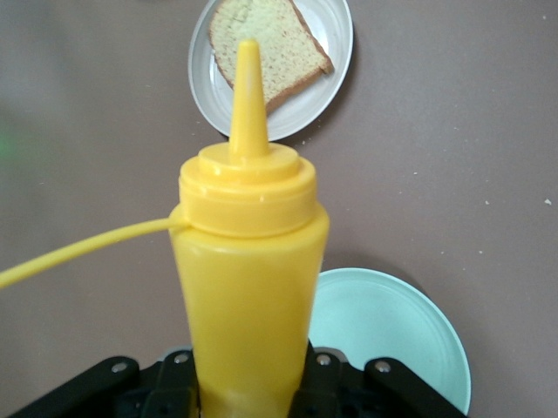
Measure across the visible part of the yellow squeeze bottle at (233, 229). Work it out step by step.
Actual span ≈ 4.1 cm
Endpoints: (171, 229), (328, 229)
Span in pixels = 328 - 171 = 157 px
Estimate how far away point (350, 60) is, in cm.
35.8
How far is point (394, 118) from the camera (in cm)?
34.2
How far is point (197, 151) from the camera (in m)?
0.436
